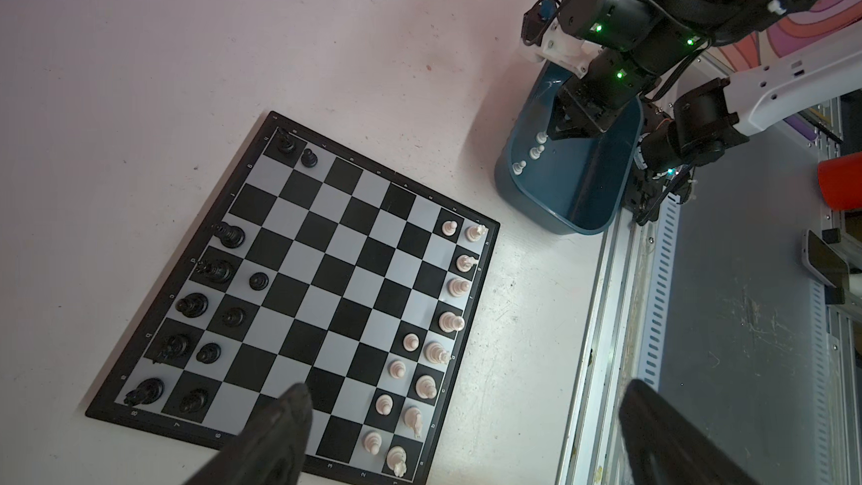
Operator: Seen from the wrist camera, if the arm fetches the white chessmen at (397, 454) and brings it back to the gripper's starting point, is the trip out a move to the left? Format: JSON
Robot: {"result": "yes"}
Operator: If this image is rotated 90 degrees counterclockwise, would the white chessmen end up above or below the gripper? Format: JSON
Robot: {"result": "below"}
